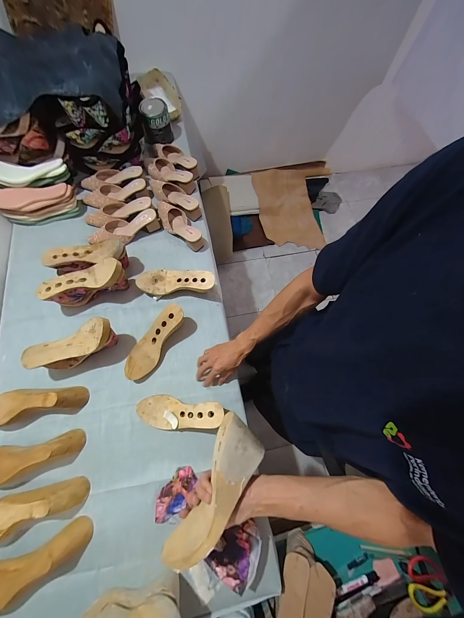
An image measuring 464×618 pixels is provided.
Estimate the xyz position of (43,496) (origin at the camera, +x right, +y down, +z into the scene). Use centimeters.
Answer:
(-42.6, 42.3, 51.1)

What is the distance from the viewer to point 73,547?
1.661 ft

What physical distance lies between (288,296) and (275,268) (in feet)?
4.388

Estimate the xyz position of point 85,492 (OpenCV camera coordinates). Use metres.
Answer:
(-0.360, 0.453, 0.557)

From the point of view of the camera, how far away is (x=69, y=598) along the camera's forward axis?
1.670ft

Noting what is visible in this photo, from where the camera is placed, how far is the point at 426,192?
0.692ft

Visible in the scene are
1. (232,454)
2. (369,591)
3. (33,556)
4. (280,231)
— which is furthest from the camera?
(280,231)

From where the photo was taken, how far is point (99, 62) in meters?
0.744

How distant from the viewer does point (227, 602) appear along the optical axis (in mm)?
507

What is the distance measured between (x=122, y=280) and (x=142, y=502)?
0.601 metres

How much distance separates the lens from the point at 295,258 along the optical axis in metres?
1.781

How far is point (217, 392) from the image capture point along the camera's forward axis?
66.0 centimetres

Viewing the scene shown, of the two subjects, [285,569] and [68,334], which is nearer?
[285,569]

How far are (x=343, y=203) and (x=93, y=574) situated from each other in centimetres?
247.4

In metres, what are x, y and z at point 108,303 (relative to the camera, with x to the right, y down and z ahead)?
(-0.409, -0.018, 0.749)

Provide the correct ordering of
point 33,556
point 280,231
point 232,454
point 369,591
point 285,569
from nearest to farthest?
point 232,454 → point 33,556 → point 285,569 → point 369,591 → point 280,231

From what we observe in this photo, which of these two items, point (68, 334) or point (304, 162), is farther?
point (304, 162)

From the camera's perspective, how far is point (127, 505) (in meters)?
0.561

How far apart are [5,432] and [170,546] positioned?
0.564m

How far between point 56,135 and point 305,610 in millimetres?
1566

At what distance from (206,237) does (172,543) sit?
824 millimetres

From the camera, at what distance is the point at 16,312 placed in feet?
2.337
